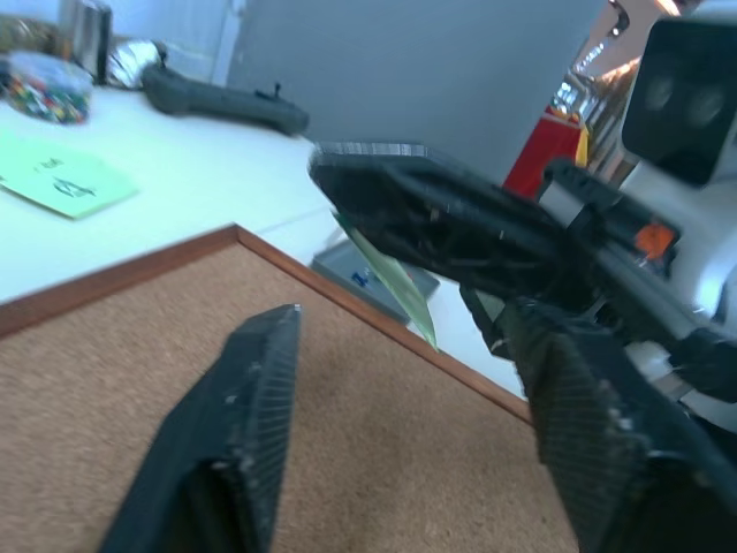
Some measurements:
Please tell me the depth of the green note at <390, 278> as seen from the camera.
14.5cm.
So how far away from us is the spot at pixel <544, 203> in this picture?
13.3cm.
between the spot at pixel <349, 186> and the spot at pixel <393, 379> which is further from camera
The spot at pixel <393, 379>.
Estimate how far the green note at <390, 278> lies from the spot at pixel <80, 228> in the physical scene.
23.5cm.
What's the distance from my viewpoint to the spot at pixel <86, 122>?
42.6cm.
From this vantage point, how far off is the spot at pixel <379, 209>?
11.5cm.
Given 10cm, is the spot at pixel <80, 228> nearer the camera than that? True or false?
False.
